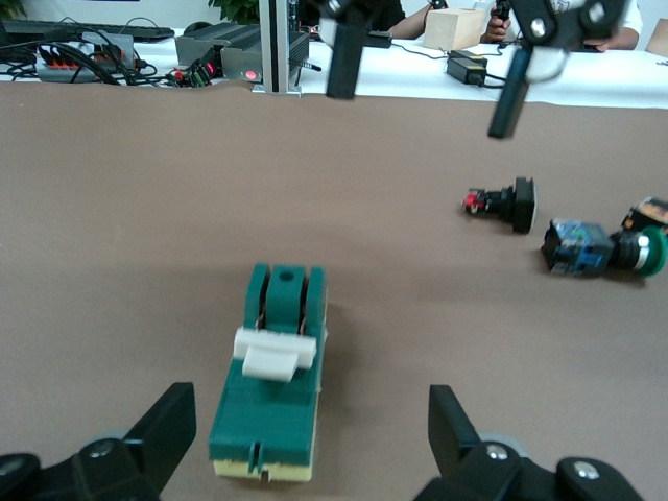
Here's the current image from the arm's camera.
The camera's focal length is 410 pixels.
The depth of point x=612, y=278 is 0.315 m.
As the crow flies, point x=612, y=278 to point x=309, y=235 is 0.244 m.
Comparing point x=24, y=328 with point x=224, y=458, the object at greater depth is point x=24, y=328.
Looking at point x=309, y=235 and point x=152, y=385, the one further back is point x=309, y=235.
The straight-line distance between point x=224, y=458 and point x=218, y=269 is 0.158 m.
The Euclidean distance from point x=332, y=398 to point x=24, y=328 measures 0.197 m.
